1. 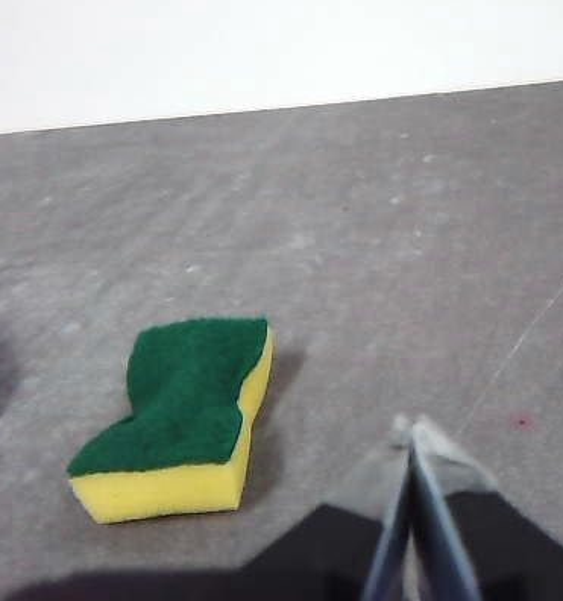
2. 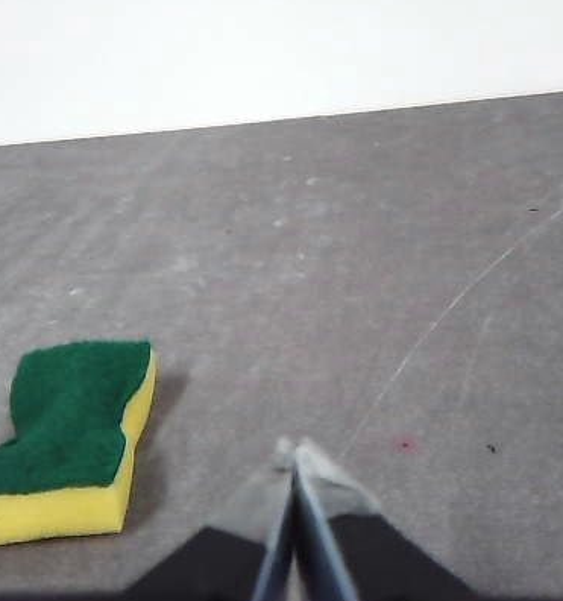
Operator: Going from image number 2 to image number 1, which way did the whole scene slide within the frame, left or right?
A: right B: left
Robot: A: right
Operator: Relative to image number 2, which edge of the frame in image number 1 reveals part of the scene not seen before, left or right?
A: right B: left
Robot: B: left
